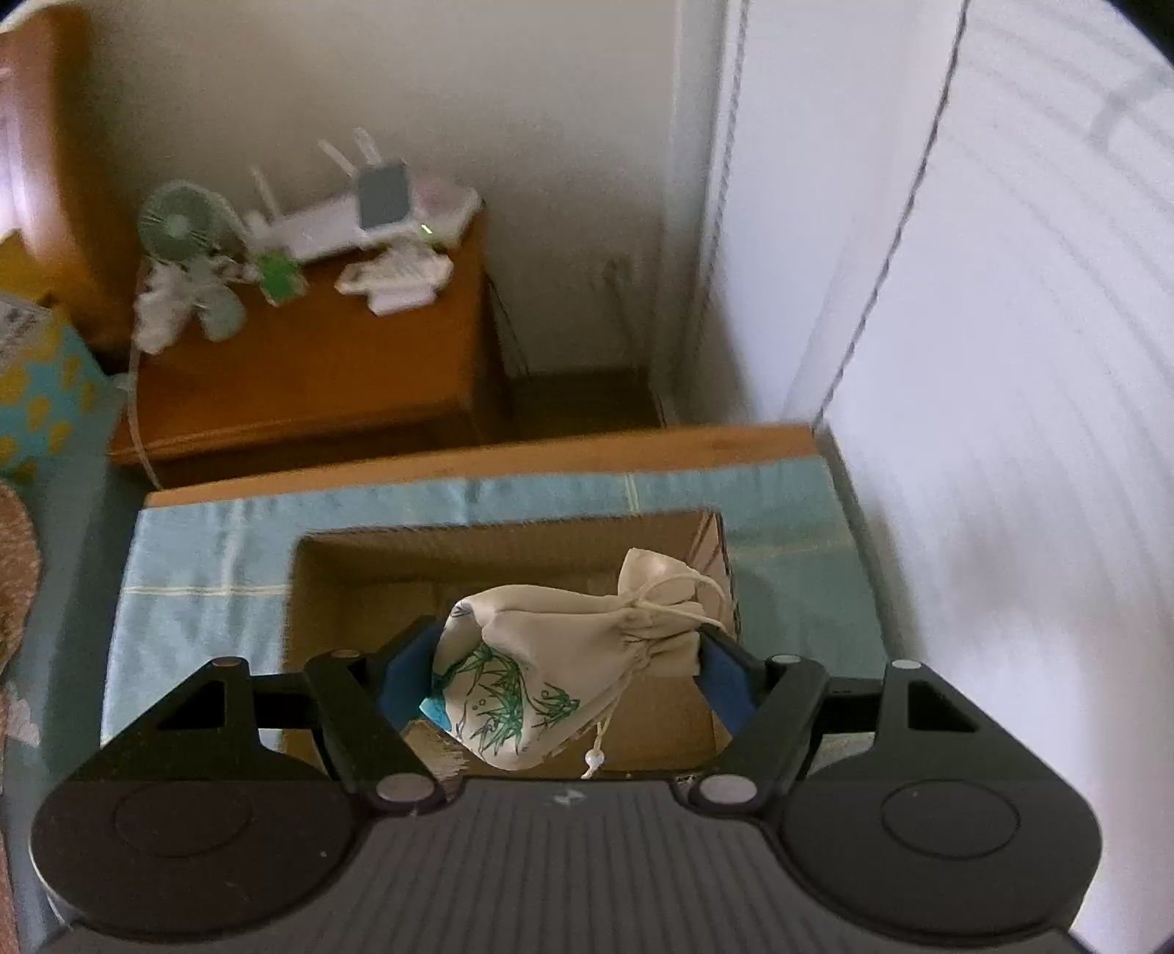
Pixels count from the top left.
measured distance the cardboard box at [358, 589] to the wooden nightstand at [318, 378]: 29.6 centimeters.
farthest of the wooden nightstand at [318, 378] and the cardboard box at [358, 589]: The wooden nightstand.
